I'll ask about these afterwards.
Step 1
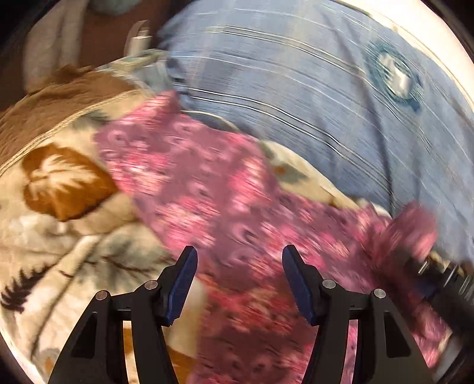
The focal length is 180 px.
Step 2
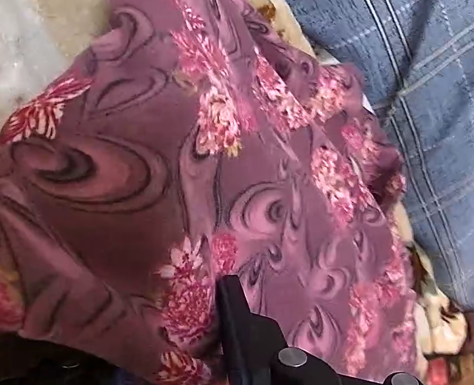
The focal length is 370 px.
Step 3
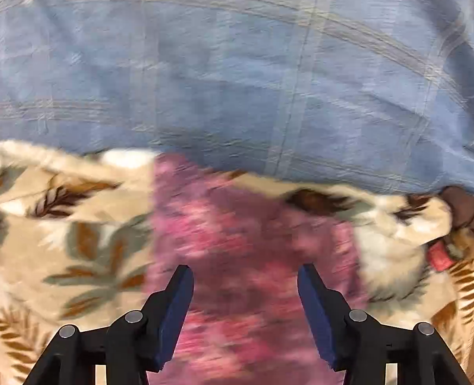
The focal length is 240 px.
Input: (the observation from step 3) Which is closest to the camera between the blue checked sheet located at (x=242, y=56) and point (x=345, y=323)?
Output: That's point (x=345, y=323).
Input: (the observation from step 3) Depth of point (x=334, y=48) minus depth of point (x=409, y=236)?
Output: Roughly -0.120 m.
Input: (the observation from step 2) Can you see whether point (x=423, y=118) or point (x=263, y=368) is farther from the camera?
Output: Probably point (x=423, y=118).
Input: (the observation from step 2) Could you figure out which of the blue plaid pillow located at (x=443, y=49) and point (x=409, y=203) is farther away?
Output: Point (x=409, y=203), by depth.
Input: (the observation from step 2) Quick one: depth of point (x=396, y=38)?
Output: Looks like 0.319 m.
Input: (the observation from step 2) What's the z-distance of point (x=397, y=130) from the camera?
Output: About 0.366 m.
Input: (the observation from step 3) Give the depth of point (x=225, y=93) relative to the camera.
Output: Around 0.217 m.
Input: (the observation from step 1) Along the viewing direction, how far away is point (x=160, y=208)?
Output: I'd say 0.156 m.
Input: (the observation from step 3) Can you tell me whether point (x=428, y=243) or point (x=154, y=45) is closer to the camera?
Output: Point (x=154, y=45) is closer.
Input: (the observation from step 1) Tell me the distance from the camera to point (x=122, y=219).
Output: It's about 0.153 m away.
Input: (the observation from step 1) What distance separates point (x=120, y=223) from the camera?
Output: The camera is 0.153 m from point (x=120, y=223).
